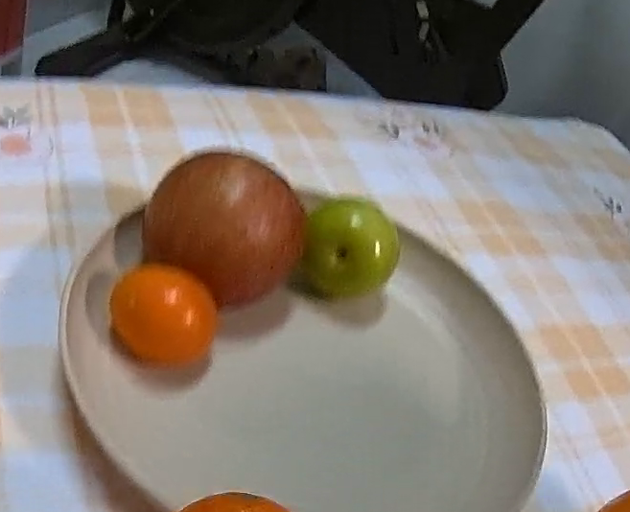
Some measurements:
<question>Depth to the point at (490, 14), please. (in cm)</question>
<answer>113.3 centimeters</answer>
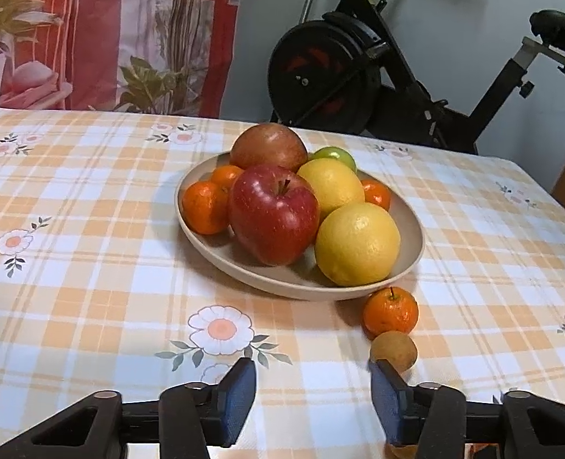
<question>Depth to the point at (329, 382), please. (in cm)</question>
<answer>22.0 centimeters</answer>
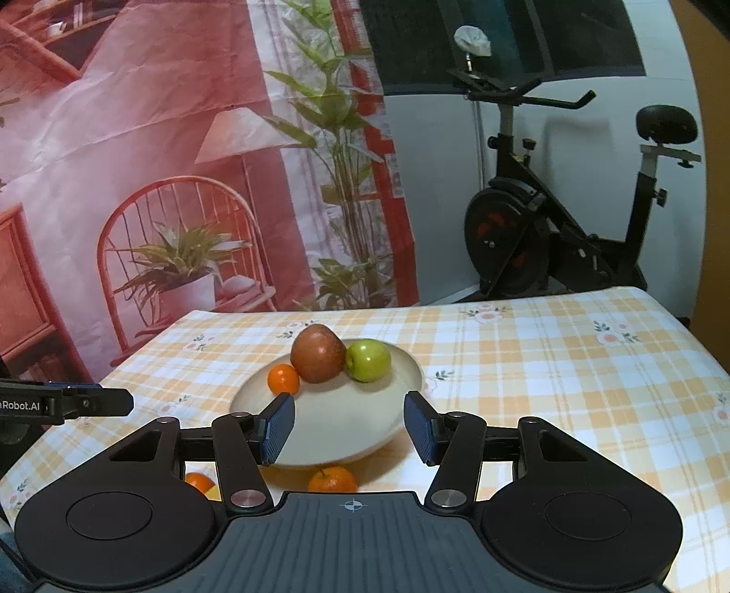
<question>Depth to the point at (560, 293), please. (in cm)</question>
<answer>116.2 centimeters</answer>
